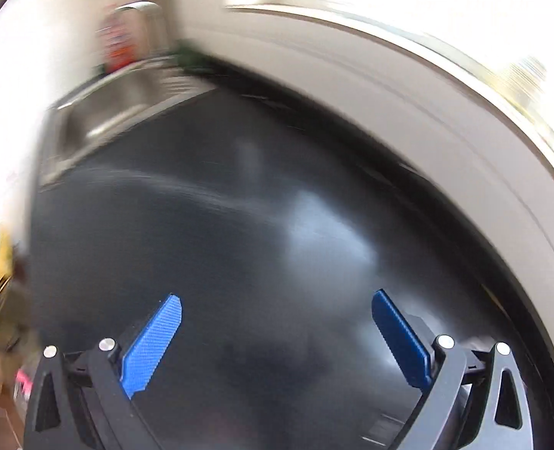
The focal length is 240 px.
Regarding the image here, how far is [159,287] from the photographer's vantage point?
0.745ft

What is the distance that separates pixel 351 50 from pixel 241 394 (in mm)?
404

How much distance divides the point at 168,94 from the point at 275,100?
0.27 m

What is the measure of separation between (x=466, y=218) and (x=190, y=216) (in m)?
0.34

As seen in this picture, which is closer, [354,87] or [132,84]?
[354,87]

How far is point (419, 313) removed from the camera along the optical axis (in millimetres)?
218

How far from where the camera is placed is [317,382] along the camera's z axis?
0.19m

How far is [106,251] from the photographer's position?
24.2 centimetres

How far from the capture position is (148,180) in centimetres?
30.1

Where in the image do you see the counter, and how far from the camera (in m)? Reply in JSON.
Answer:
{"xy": [237, 226], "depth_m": 0.273}

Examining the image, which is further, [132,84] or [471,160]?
[132,84]

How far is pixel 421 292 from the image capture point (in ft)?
0.76

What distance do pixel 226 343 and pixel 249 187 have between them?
0.618 ft

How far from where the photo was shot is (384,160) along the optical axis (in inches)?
11.36

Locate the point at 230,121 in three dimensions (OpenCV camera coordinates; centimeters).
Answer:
(-7.9, -17.6, 36.9)

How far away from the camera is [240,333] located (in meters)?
0.21

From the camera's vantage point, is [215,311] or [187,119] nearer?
[215,311]

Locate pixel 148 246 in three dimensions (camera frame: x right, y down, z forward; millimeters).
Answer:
(-151, 24, 250)
